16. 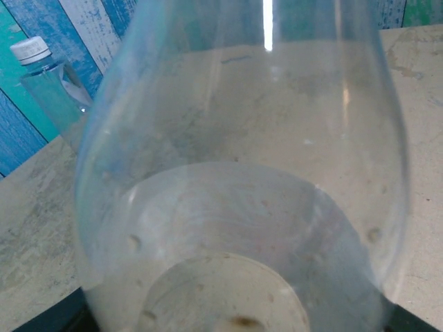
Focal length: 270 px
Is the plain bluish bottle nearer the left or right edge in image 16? left
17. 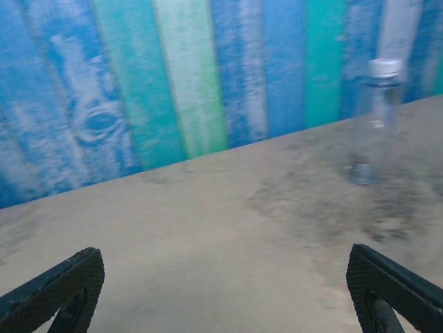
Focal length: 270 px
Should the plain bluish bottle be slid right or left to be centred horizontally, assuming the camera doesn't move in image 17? left
